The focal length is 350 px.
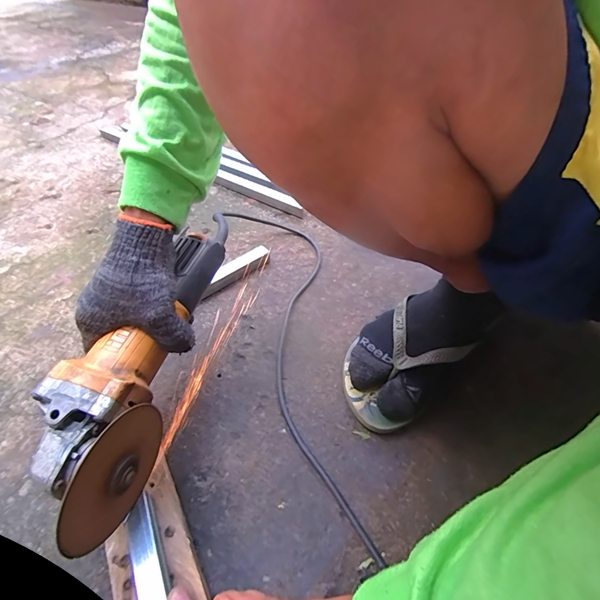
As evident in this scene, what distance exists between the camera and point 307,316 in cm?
47.1

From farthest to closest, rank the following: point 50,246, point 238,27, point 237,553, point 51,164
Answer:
point 51,164 → point 50,246 → point 237,553 → point 238,27

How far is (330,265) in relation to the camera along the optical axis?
53.4 centimetres

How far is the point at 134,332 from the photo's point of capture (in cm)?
30.4

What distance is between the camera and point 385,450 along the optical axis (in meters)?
0.352

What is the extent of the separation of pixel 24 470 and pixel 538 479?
0.433 meters

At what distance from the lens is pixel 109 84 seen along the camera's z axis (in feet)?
3.687

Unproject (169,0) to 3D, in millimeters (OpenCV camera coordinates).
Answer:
(-108, -248, 292)

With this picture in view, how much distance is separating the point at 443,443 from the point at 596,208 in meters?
0.261

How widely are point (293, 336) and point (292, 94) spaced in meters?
0.353

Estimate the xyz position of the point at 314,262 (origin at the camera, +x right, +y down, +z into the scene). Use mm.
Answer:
(22, -58, 538)

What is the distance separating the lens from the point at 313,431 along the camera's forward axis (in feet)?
1.202

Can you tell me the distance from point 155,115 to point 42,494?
1.190ft

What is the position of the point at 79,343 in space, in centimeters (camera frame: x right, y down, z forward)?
(-28.2, 5.6, 44.9)

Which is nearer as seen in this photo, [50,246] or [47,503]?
[47,503]

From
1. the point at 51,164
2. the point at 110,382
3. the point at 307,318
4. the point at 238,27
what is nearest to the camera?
the point at 238,27

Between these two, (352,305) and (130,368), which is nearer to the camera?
(130,368)

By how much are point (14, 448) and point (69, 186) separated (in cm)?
54.5

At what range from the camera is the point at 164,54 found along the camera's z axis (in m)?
0.295

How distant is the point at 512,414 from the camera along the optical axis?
0.373 meters

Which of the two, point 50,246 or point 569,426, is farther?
point 50,246

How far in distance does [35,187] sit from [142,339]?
0.626m

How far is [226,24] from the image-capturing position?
0.109 metres
